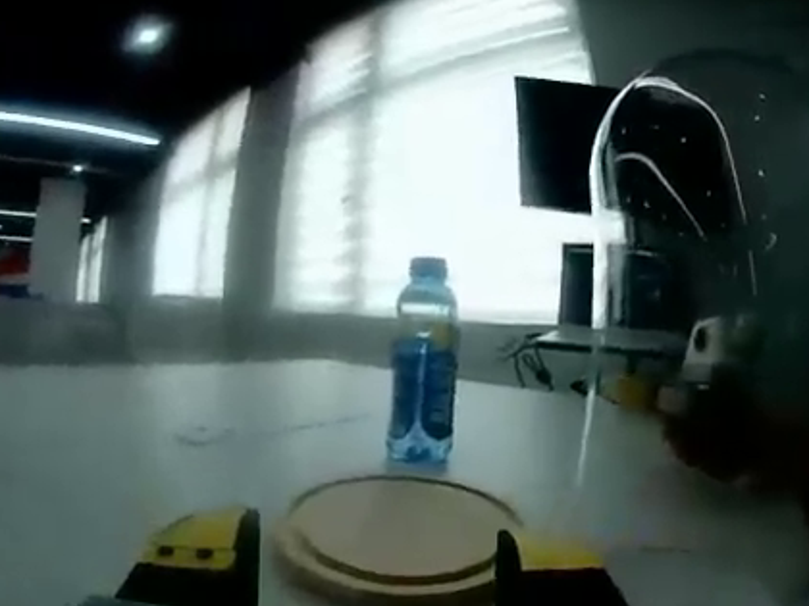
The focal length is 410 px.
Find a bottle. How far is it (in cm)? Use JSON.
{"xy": [424, 349], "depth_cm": 40.0}
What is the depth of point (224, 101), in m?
3.104
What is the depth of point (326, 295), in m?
2.127
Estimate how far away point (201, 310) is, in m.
2.077
